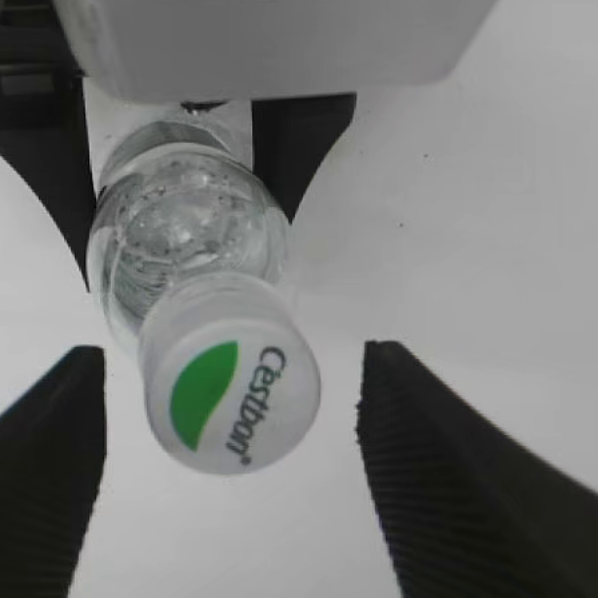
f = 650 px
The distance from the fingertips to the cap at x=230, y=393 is 1 centimetre.
